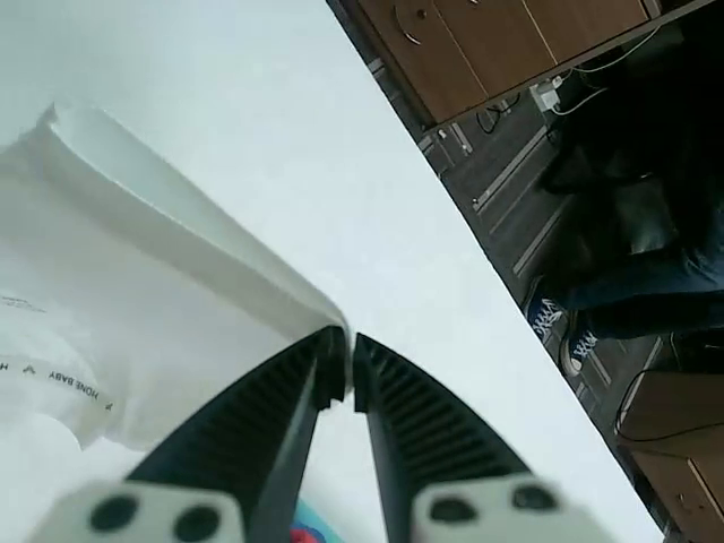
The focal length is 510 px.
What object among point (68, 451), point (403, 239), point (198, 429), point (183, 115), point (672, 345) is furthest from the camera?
point (672, 345)

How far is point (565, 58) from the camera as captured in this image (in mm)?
1023

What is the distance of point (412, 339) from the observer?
38.5cm

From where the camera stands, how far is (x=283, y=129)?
1.131 feet

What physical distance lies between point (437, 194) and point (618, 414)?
61.53 inches

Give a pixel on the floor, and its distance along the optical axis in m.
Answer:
(509,215), 1.475 m

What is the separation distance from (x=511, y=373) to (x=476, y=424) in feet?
1.181

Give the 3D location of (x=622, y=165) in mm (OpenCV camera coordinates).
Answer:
(713, -303, 1462)

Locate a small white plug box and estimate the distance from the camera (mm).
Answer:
(550, 95), 1574 mm

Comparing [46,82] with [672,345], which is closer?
[46,82]

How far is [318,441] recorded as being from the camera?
33.4 centimetres

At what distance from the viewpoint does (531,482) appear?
7.9 cm

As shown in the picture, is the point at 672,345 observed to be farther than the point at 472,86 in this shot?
Yes

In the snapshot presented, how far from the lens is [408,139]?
405mm

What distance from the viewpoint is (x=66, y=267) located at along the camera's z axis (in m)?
0.222

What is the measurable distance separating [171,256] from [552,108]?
161.8 cm

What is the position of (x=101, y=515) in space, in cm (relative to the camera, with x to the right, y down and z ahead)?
(-3.7, 3.4, 7.0)

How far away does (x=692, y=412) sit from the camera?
1.545m

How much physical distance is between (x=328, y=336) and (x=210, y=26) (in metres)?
0.276
